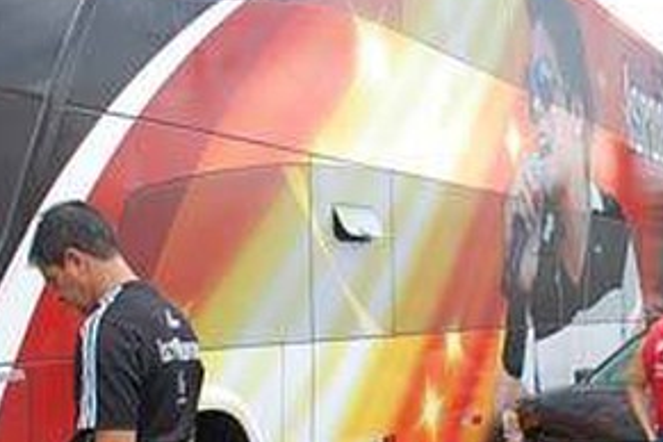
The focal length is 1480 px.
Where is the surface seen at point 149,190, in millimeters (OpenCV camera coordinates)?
(-669, -111, 5568)

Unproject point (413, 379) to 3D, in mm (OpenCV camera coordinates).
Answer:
(427, 829, 7727)

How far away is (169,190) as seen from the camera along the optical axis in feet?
18.6

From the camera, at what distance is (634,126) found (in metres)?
11.8

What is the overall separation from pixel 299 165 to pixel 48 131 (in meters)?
1.77

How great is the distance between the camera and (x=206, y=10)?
5901 millimetres

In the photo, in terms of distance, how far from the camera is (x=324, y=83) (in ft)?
22.3

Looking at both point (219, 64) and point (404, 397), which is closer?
point (219, 64)

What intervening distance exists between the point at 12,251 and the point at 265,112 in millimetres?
1782

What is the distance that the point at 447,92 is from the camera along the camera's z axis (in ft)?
26.5

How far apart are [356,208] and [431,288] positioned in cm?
110

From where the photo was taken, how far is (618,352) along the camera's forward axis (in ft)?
31.6

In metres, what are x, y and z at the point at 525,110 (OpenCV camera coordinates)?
(1.21, -0.69, 9.25)

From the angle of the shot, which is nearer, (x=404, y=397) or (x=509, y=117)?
(x=404, y=397)

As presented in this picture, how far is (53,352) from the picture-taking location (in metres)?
5.00

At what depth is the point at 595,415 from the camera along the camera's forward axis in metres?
8.22

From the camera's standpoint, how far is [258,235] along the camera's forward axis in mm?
6258

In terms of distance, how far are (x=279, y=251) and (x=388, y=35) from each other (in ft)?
5.10

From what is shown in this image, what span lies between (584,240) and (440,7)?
3124 millimetres

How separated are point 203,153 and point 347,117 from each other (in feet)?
4.07

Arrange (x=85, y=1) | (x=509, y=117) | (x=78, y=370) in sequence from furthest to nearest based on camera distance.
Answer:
1. (x=509, y=117)
2. (x=85, y=1)
3. (x=78, y=370)

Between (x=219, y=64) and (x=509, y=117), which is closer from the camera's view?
(x=219, y=64)

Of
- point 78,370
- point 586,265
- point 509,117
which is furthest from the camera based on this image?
point 586,265
